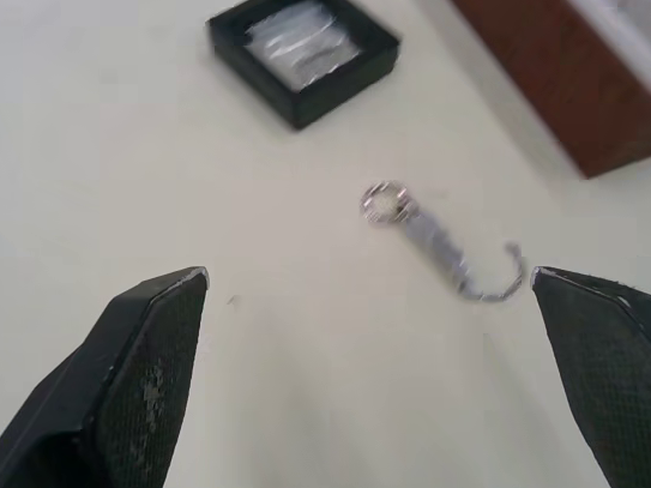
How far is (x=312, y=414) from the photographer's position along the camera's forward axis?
148 mm

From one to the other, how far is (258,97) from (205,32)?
5.3 centimetres

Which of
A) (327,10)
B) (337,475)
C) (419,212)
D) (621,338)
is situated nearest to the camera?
(621,338)

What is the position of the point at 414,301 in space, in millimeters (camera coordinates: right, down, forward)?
(33, 21, 178)

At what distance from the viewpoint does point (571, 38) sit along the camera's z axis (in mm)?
194

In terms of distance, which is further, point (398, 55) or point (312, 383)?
point (398, 55)

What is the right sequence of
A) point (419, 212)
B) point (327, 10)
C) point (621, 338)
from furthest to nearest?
point (327, 10) → point (419, 212) → point (621, 338)

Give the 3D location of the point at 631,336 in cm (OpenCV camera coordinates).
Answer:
(4.6, 1.4, 7.0)

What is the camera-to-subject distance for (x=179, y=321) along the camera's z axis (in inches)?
3.33

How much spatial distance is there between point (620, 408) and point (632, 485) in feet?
0.04

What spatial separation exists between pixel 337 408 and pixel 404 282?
56 millimetres

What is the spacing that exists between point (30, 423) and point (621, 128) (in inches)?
8.50

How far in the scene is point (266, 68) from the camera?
0.21 metres

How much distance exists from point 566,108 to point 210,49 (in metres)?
0.17

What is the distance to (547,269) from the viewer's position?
0.10m

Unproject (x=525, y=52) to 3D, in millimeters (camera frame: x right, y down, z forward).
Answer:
(94, -91, 220)

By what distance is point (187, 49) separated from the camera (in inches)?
9.40

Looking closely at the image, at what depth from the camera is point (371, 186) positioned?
0.668 ft

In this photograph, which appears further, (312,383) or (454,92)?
(454,92)

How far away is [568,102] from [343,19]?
0.11 metres

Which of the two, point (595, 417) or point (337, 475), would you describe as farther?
point (337, 475)

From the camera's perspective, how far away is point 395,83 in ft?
0.77

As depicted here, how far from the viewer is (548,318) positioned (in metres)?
0.10
